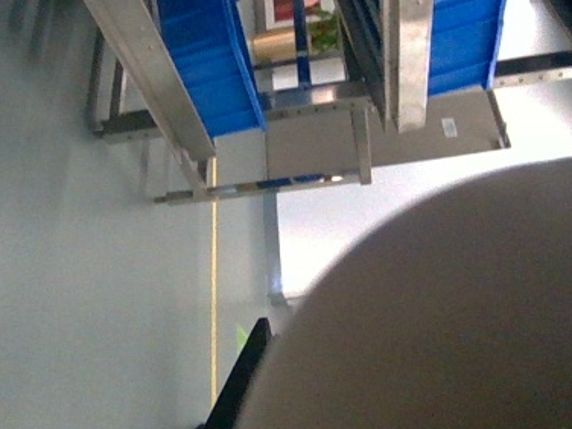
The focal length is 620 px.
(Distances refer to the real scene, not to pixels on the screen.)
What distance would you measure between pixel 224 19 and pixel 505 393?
137.9 cm

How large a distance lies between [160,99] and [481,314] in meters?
1.348

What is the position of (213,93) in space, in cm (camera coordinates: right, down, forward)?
(-17.3, -28.9, 144.5)

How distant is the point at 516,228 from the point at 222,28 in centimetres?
134.6

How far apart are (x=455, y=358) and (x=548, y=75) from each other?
1.746 m

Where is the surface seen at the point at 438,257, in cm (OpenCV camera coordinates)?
(1.9, 0.5, 7.6)

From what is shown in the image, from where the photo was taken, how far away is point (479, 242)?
0.076 meters

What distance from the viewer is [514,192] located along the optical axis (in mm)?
79

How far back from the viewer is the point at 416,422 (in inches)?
2.58

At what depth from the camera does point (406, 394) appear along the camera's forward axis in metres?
0.068

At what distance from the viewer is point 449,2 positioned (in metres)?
1.238

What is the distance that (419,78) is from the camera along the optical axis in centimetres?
139.5

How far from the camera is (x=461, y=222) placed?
79mm

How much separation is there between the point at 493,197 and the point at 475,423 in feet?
0.098

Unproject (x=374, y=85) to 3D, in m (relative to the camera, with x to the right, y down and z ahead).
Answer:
(0.240, -0.349, 1.657)

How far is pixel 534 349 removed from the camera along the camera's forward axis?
0.065 meters

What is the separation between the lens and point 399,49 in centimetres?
130.0
